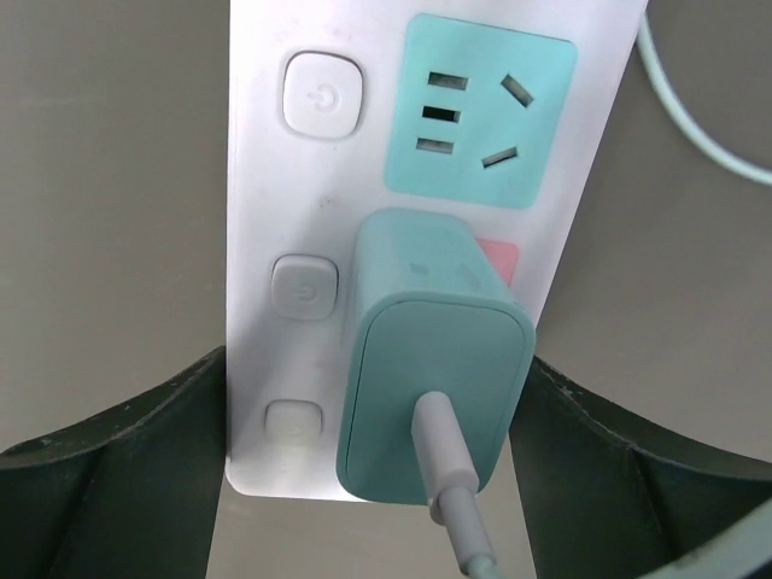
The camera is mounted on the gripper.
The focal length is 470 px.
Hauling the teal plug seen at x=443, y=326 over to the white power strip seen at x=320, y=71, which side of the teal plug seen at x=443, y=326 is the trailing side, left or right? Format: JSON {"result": "right"}
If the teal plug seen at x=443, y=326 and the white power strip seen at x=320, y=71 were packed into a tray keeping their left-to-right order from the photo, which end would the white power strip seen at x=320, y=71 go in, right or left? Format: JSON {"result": "left"}
